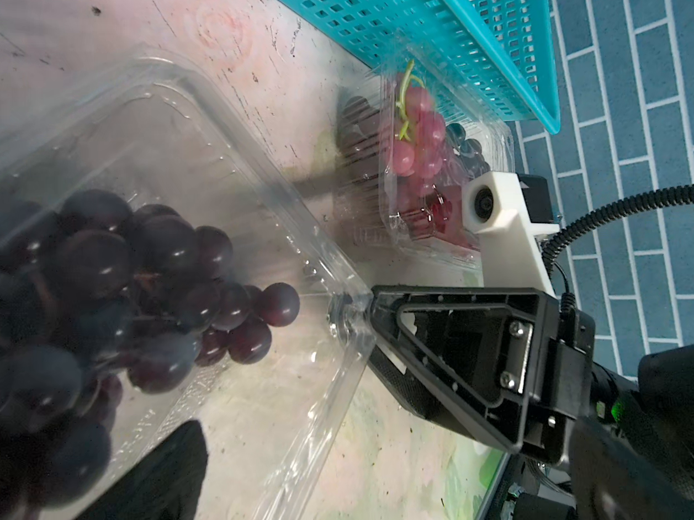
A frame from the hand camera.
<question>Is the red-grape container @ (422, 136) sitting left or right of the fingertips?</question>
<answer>right</answer>
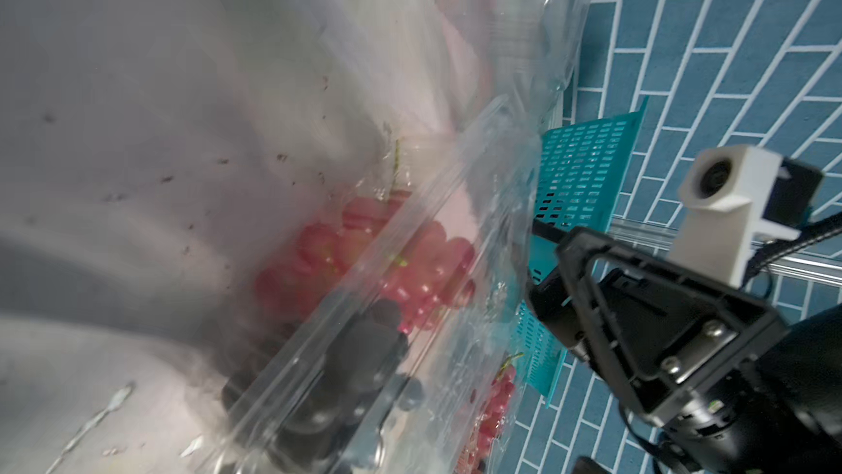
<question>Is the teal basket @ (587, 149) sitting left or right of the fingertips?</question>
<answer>right</answer>
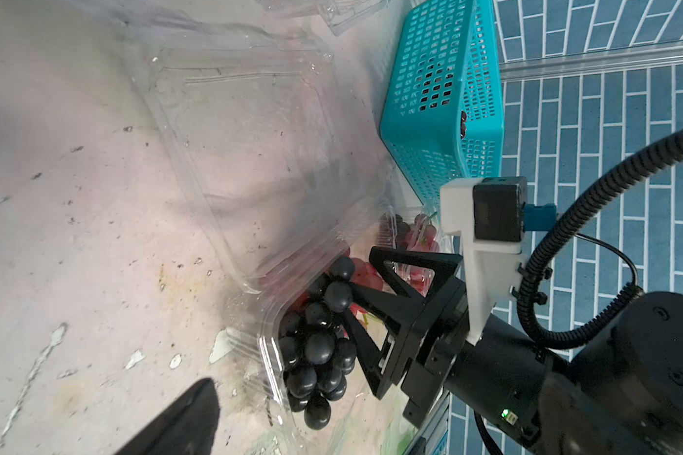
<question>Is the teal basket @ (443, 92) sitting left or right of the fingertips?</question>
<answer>right</answer>
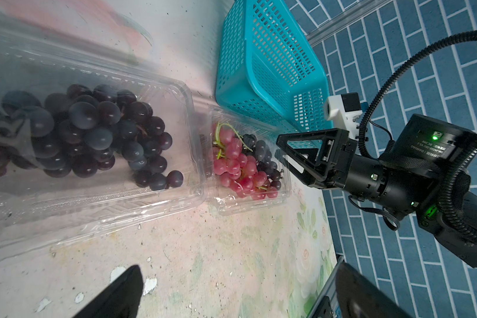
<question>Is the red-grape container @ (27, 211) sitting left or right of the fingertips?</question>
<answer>left</answer>
